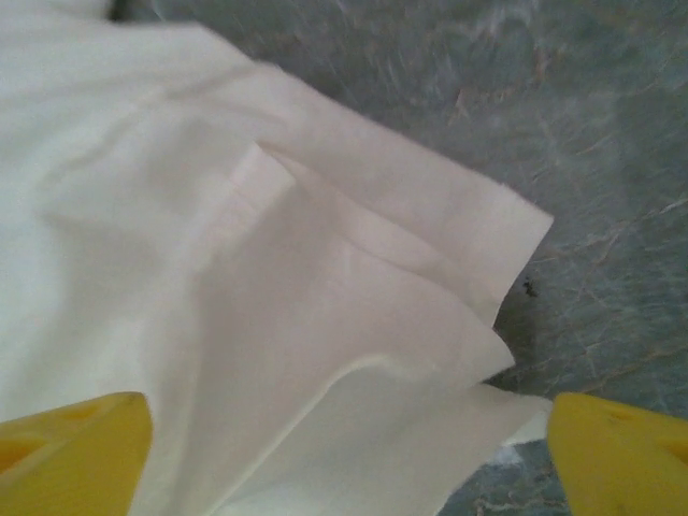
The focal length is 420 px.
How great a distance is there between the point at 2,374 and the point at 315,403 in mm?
117

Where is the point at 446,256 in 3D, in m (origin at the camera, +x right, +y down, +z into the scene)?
(0.038, 0.001, 0.164)

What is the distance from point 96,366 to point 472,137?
6.57 inches

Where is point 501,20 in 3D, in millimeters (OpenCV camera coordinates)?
(58, -88, 157)

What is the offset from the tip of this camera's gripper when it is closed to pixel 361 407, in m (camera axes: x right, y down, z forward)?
(0.004, 0.021, 0.060)

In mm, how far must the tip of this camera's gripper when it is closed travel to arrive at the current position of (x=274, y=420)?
69

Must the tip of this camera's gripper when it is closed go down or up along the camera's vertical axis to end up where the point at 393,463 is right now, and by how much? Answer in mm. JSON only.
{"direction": "down", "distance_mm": 42}

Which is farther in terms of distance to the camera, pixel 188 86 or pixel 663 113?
pixel 188 86

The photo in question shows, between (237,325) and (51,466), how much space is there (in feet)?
0.303

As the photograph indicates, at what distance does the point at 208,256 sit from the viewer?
0.515ft

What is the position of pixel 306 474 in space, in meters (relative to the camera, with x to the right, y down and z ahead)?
(-0.015, 0.081, 0.153)

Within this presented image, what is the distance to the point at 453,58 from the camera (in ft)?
0.529

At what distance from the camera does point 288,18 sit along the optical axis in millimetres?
174

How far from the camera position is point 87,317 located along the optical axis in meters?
0.158

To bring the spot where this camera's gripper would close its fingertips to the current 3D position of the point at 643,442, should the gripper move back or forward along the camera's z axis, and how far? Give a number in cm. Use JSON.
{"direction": "back", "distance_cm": 2.5}

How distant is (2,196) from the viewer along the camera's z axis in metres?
0.165

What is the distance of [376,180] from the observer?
168 mm

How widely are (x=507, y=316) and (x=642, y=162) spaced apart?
0.073m

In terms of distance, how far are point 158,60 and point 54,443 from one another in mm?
153

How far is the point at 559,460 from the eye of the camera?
9.1cm

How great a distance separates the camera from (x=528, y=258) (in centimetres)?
15.9

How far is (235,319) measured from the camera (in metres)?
0.157

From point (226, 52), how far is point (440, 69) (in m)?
0.089
